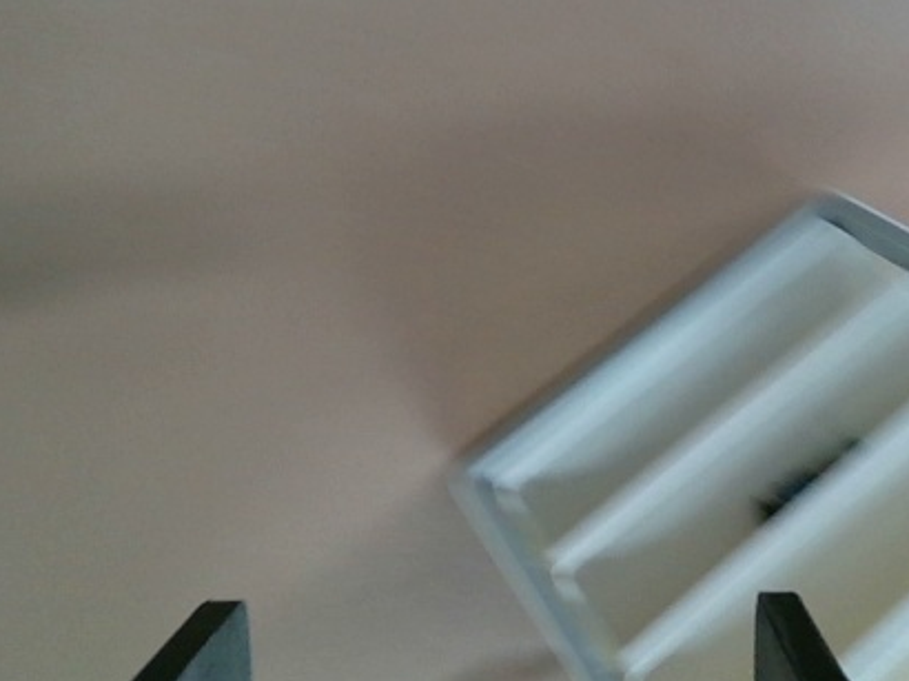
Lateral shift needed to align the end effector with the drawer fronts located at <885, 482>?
17.4 cm to the right, approximately.
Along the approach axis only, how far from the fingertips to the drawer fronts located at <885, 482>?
Around 26.5 cm forward.
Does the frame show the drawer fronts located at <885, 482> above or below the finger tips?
The drawer fronts located at <885, 482> appears above the finger tips in the frame.
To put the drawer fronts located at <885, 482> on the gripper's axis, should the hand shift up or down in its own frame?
The gripper should go down.
